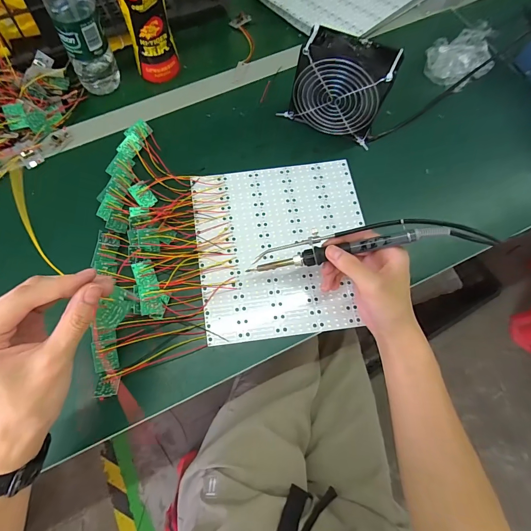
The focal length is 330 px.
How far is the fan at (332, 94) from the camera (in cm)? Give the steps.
Edges: (357, 38), (322, 133)
Physical size ≈ 13.8 cm
Size in the image = √((357 - 322)² + (133 - 38)²) = 101 px
Distance from the camera = focal length · physical size / size in the image = 330 · 13.8 / 101 = 45.1 cm
